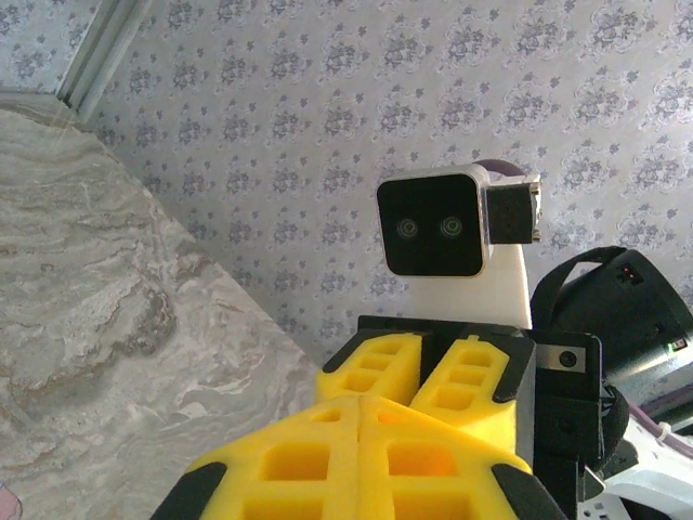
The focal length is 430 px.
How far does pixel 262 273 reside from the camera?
29.15 inches

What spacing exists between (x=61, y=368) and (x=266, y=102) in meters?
0.453

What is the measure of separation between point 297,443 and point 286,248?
65.1 centimetres

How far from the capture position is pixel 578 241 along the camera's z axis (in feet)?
1.985

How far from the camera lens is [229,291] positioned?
26.50 inches

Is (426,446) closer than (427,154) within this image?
Yes

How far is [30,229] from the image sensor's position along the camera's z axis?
1.639 ft

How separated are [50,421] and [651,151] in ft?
2.465

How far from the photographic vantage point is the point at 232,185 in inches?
27.97

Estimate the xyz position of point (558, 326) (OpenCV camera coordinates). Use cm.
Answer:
(9.2, 2.9, 18.2)

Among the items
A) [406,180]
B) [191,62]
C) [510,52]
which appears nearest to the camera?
[406,180]

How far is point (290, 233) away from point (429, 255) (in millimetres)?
571

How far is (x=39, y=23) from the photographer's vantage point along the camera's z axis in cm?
59.8

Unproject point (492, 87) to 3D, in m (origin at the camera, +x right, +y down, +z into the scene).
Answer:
(0.201, -0.234, 0.573)

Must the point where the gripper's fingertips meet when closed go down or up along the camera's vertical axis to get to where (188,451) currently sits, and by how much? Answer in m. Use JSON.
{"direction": "down", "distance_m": 0.176}

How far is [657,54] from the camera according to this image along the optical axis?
520mm

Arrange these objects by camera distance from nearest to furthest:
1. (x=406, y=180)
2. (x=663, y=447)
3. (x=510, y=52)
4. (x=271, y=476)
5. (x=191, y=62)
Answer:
(x=271, y=476) → (x=406, y=180) → (x=663, y=447) → (x=510, y=52) → (x=191, y=62)

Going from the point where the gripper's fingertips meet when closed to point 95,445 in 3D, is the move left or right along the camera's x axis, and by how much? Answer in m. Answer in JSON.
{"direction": "left", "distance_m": 0.242}

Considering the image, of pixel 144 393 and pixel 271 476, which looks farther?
pixel 144 393

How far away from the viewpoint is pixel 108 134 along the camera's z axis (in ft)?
2.467

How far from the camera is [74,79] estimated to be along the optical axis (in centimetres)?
71.1

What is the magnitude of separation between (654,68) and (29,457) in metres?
0.793

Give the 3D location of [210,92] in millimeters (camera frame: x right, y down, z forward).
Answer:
(-214, -268, 676)

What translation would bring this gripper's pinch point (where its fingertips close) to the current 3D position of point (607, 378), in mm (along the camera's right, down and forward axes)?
(113, 17, 89)

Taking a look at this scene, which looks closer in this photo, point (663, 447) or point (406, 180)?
point (406, 180)

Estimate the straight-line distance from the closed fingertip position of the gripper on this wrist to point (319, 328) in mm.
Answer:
654
